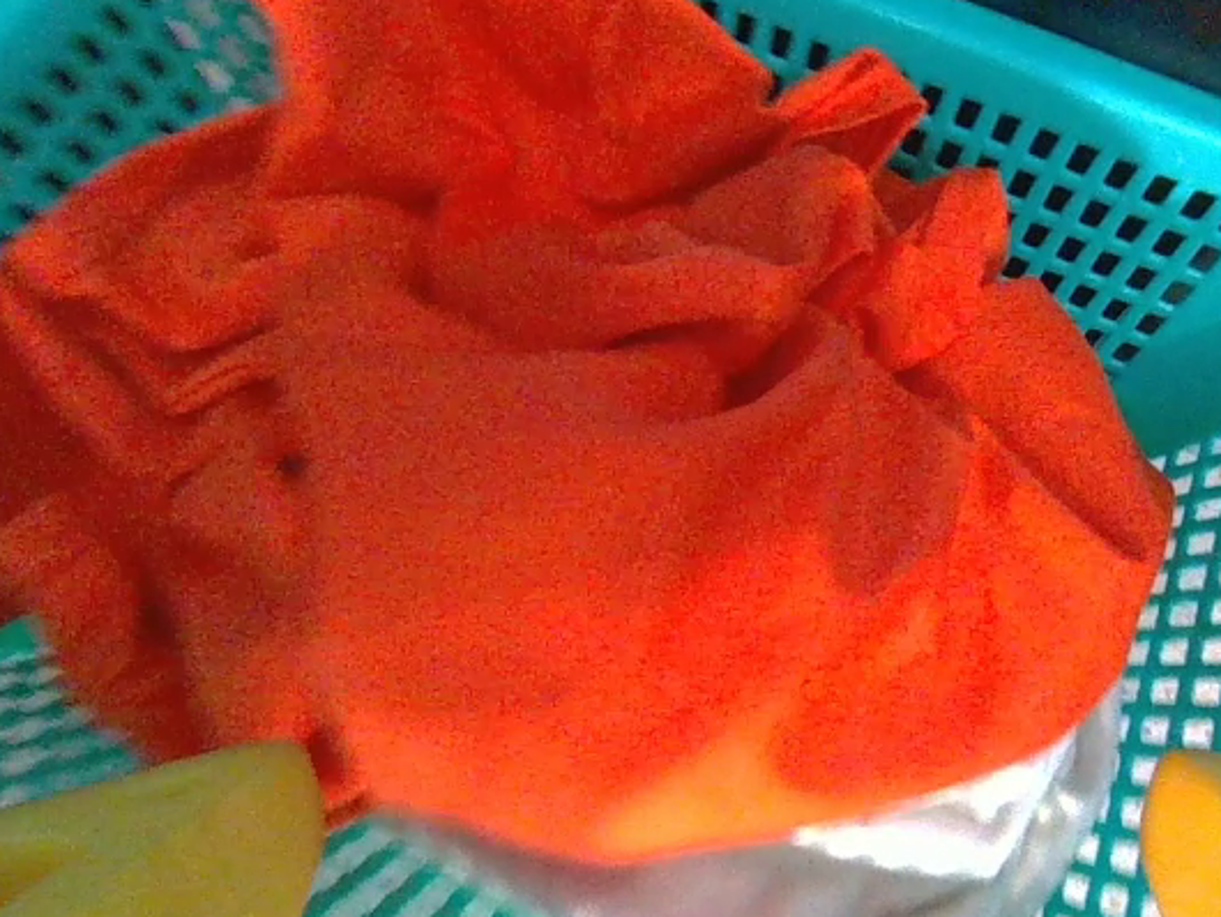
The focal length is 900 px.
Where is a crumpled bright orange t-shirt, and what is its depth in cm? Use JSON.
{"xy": [671, 422], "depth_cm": 15.8}
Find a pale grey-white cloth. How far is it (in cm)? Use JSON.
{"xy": [901, 883], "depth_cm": 21.0}
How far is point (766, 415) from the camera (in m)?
0.16
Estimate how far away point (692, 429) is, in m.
0.15
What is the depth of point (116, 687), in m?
0.19
